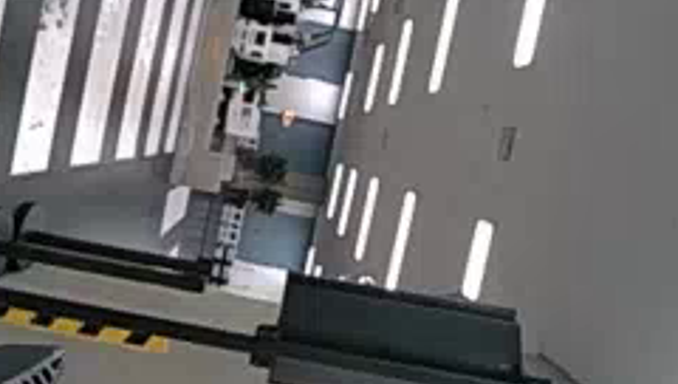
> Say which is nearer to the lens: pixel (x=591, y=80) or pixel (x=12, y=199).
Pixel (x=12, y=199).
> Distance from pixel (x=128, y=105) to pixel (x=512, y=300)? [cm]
About 279 cm.
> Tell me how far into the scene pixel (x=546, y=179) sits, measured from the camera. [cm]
Roughly 370 cm.
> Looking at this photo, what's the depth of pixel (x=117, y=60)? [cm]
The depth is 352 cm.
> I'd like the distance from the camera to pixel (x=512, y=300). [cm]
Somewhere near 385 cm.
